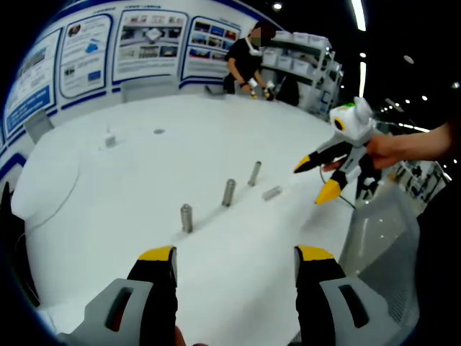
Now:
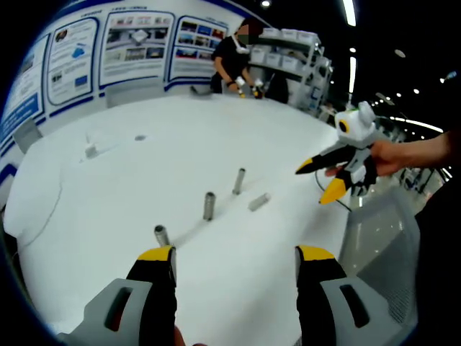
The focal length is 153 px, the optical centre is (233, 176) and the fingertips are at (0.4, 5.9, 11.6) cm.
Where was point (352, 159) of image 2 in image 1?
[348, 158]
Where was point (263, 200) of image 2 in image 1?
[275, 192]
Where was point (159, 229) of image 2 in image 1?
[185, 209]
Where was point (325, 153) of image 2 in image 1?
[322, 150]
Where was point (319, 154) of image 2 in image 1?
[316, 151]
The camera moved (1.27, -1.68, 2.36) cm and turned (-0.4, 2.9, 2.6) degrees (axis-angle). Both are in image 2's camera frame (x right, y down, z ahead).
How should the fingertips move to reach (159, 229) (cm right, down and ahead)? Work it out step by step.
Match in image 1: (185, 209)
Lens distortion: too large to triangulate
Depth ≈ 15.7 cm
Right of the camera ≈ -8.6 cm
Down from the camera ≈ 6.2 cm
From the fingertips = (right, down, depth) − fingertips = (-8.6, 6.2, 15.7) − (0.4, 5.9, 11.6) = (-9.0, 0.3, 4.1) cm
Between the fingers? no
